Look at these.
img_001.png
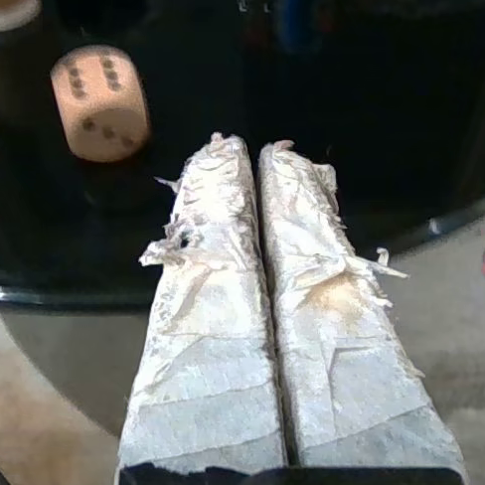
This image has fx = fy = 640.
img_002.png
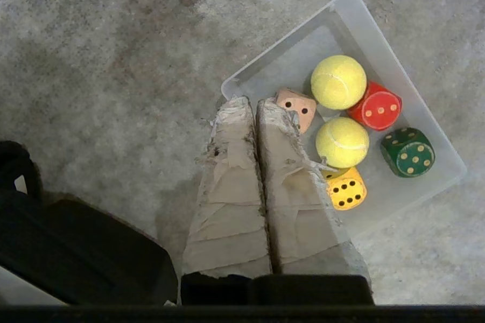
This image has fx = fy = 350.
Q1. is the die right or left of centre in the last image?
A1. right

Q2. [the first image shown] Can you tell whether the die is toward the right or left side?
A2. left

